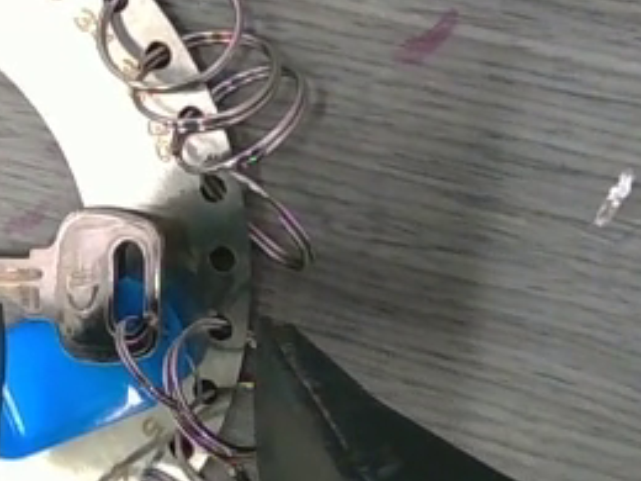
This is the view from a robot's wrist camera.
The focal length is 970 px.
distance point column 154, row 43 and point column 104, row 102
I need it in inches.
approx 0.5 inches
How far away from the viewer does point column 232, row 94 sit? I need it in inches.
6.0 inches from the camera.
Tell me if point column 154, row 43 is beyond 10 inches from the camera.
No.
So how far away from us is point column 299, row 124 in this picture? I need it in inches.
Around 6.0 inches.
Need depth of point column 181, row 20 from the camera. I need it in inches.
6.0 inches or so.
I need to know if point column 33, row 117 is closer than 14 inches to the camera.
Yes.
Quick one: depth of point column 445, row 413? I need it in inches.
It's 6.2 inches away.
